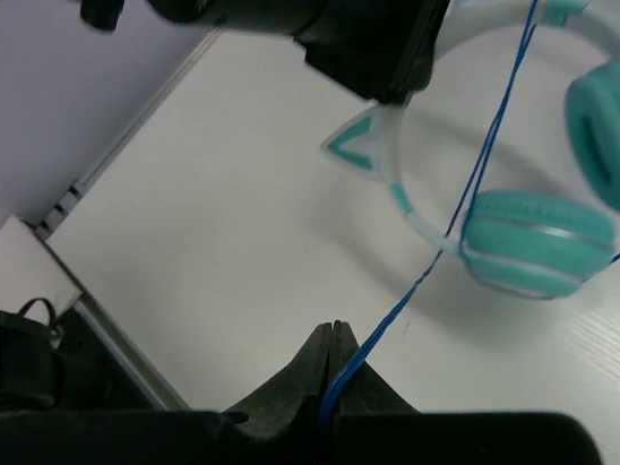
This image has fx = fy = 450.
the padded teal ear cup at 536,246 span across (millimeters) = 57
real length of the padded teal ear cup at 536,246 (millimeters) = 83
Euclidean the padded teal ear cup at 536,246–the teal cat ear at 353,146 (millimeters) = 136
